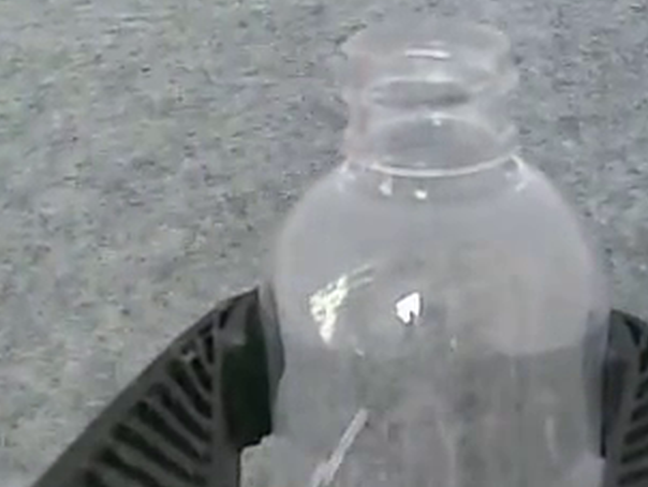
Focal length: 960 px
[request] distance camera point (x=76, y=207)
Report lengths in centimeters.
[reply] 32.8 cm
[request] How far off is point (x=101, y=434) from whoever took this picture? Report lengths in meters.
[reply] 0.104 m
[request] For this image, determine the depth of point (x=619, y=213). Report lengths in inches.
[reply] 11.6 in
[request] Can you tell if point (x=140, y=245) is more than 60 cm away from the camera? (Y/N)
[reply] N
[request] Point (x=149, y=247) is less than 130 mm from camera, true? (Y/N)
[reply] N
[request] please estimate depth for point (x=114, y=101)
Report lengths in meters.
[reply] 0.354 m
